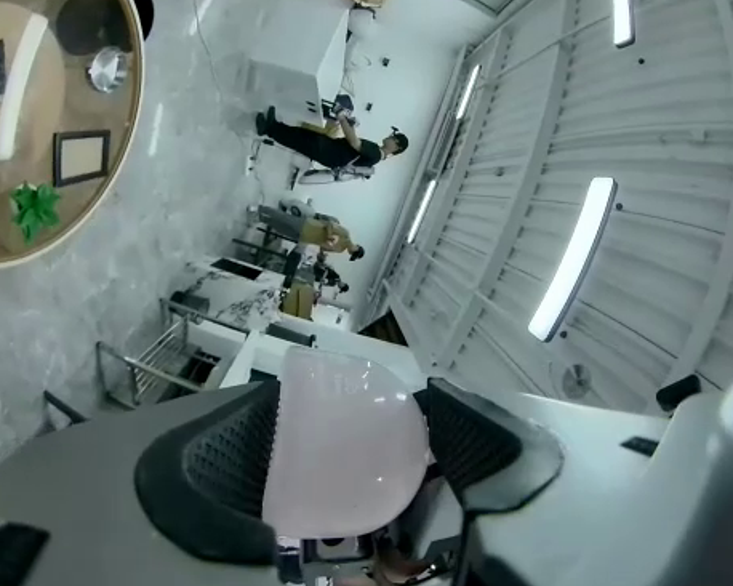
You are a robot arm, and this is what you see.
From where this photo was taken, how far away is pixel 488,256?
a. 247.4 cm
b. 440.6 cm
a. 247.4 cm
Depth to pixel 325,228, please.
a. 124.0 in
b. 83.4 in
a. 124.0 in
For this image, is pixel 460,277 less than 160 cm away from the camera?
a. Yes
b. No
b. No
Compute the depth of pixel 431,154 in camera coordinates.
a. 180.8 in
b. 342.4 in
a. 180.8 in
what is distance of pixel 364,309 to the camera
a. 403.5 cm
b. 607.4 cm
b. 607.4 cm
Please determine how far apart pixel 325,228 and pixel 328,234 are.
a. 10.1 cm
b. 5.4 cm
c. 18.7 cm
a. 10.1 cm
